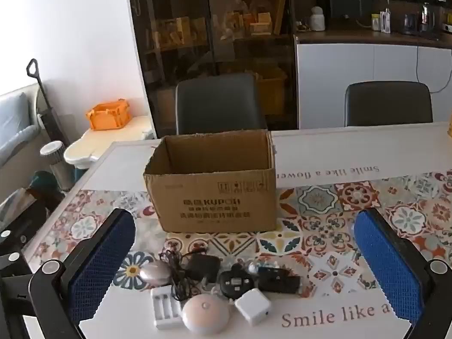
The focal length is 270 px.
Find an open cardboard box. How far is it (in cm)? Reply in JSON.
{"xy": [213, 183], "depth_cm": 43.1}
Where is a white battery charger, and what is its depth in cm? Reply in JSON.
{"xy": [165, 308], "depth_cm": 34.4}
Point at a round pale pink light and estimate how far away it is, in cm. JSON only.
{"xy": [205, 314], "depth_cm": 31.1}
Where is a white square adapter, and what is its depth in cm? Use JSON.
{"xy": [252, 306], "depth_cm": 32.5}
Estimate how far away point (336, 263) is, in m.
0.403
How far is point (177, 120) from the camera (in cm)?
117.0
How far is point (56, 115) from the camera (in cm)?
176.7
